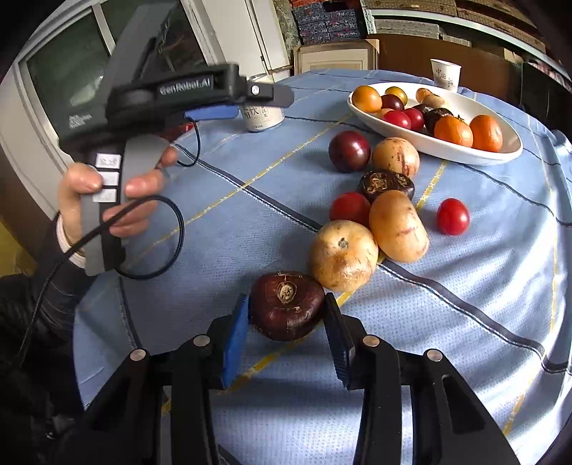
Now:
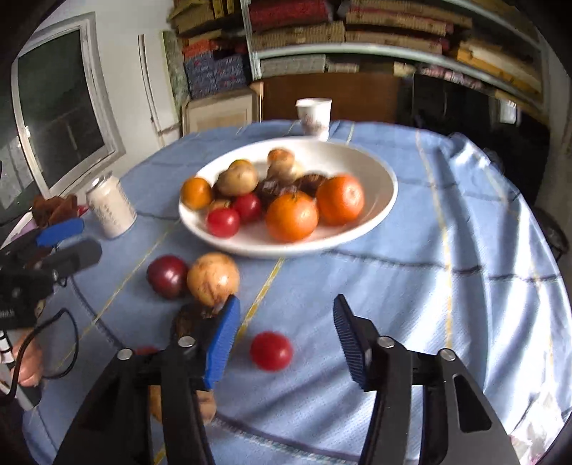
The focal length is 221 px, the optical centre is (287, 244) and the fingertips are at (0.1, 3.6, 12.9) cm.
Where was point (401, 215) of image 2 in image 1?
[522, 168]
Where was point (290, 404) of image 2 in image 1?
[464, 267]
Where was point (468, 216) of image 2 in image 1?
[567, 188]
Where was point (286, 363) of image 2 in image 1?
[463, 229]
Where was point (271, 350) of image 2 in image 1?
[456, 213]
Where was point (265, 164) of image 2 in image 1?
[413, 98]
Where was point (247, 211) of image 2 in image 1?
[415, 121]
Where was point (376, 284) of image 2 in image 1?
[511, 202]
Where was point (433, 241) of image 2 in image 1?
[545, 193]
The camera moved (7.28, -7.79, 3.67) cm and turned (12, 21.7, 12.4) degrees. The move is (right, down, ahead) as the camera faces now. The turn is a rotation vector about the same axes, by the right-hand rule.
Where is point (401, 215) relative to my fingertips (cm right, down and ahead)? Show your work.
In image 1: (522, 168)
Lens distortion: too large to triangulate
Depth ≈ 22.6 cm
Right of the camera ≈ 13.0 cm
Down from the camera ≈ -3.2 cm
Offset = (right, down, depth) − fingertips = (13.0, -3.2, 22.6) − (0.1, 3.6, 12.9) = (12.9, -6.8, 9.7) cm
Between the fingers? no
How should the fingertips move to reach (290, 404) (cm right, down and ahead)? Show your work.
In image 1: (464, 267)
Lens distortion: too large to triangulate
Depth ≈ 11.1 cm
Right of the camera ≈ 0.2 cm
Down from the camera ≈ 10.0 cm
Offset = (right, down, depth) − fingertips = (0.2, 10.0, 11.1) − (0.1, 3.6, 12.9) = (0.1, 6.4, -1.8) cm
Between the fingers? no
